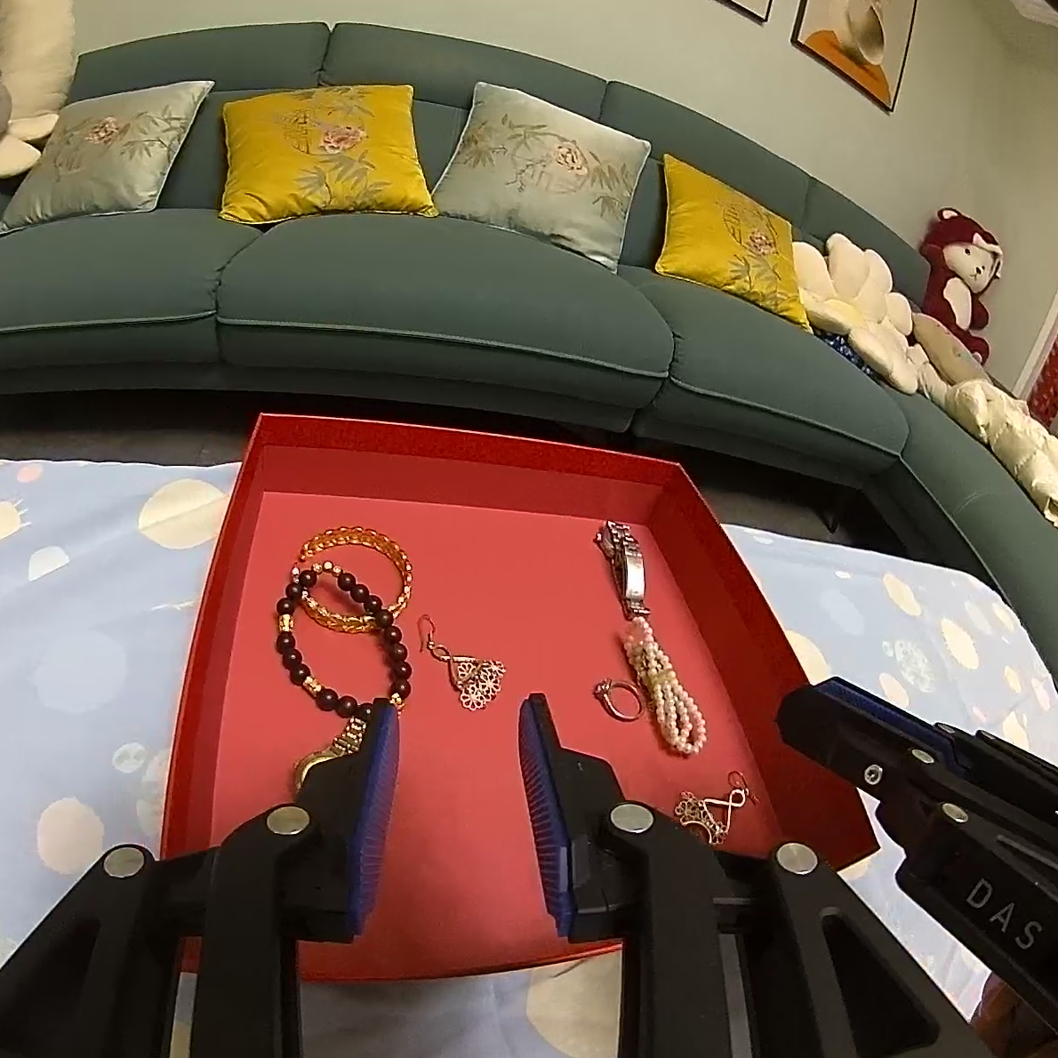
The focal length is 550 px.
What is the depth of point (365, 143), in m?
0.819
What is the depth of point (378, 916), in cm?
15.5
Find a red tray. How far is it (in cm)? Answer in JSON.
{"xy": [494, 522], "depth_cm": 30.4}
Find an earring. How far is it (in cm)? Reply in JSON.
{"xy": [475, 678], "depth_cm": 22.9}
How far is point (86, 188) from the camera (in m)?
0.689
